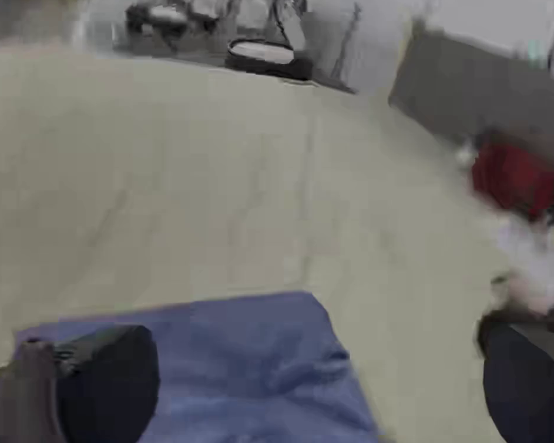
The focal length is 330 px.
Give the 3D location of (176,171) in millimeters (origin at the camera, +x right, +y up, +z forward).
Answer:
(-174, 81, 559)

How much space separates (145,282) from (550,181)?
901 mm

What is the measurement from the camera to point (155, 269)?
1.149 feet

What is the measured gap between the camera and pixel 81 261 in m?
0.317

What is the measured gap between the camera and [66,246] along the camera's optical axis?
323 millimetres

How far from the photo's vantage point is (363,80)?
2.970m

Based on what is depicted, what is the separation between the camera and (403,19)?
2471 mm

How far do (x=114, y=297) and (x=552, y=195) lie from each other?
0.930 meters

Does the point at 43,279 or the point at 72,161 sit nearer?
the point at 43,279

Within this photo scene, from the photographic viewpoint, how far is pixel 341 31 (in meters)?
3.283

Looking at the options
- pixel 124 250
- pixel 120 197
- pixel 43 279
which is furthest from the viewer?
pixel 120 197

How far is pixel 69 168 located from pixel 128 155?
12.4 cm

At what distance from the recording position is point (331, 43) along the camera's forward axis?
3.454 m

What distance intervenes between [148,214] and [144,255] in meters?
0.084

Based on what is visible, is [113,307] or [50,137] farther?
[50,137]

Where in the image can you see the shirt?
(247, 412)

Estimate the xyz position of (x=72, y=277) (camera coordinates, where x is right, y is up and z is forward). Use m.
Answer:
(-0.202, -0.060, 0.294)

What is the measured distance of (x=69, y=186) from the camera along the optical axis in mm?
410
